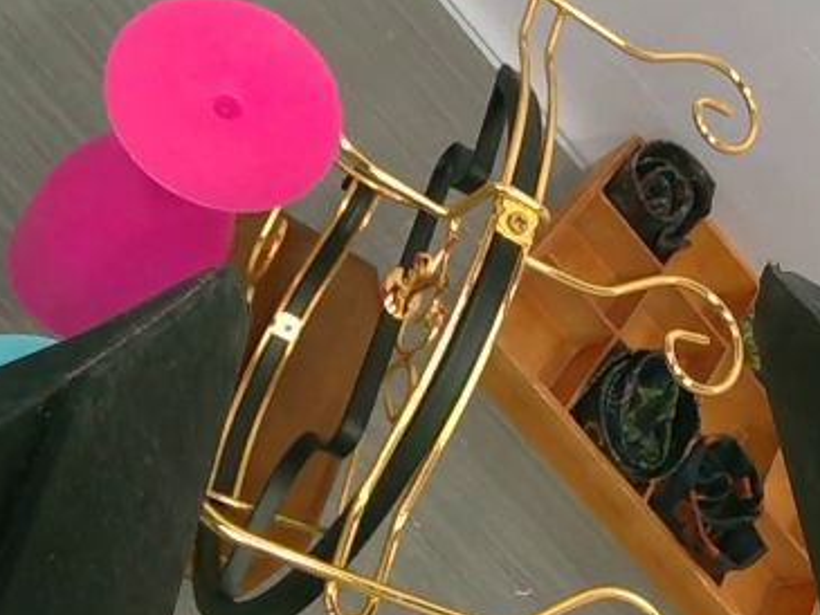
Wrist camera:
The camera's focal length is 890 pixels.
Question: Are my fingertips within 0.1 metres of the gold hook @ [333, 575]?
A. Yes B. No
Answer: B

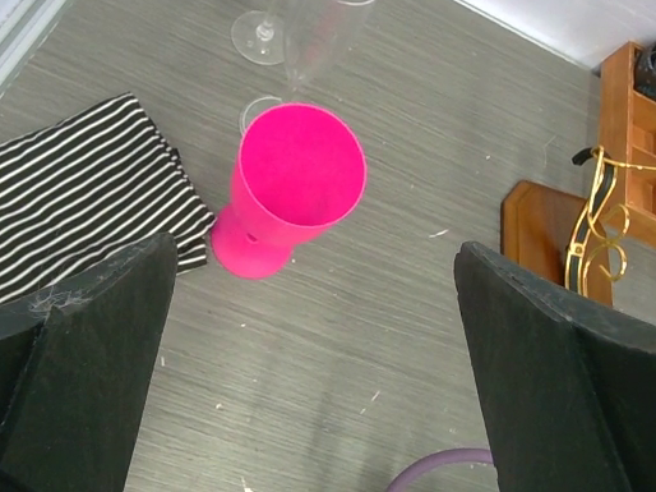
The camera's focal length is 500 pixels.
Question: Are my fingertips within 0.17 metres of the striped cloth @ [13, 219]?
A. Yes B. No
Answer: B

